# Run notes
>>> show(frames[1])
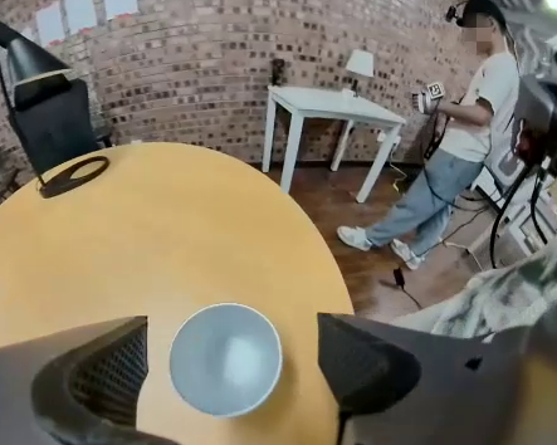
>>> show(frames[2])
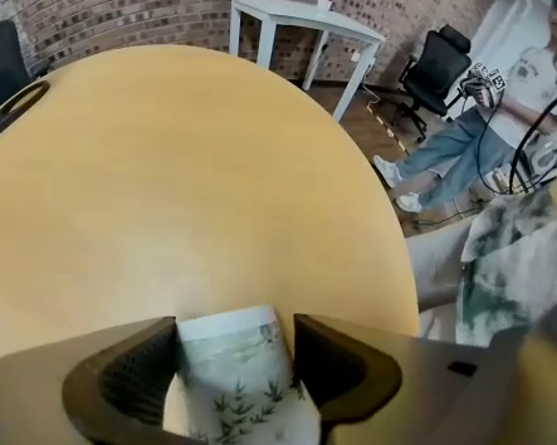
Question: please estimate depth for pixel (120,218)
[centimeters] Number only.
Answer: 11.4

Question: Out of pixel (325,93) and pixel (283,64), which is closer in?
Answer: pixel (283,64)

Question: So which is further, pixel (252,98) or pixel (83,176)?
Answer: pixel (252,98)

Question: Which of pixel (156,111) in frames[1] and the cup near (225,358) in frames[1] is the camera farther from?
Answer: pixel (156,111) in frames[1]

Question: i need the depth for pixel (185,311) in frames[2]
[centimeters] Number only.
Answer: 10.3

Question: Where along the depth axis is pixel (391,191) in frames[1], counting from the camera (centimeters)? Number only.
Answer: 192.7

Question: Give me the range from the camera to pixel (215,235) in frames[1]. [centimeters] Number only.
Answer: 27.0

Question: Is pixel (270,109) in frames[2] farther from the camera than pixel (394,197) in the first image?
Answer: no

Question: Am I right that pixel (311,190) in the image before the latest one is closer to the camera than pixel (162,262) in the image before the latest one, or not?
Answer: no

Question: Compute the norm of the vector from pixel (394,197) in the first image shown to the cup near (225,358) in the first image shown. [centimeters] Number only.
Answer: 213.9

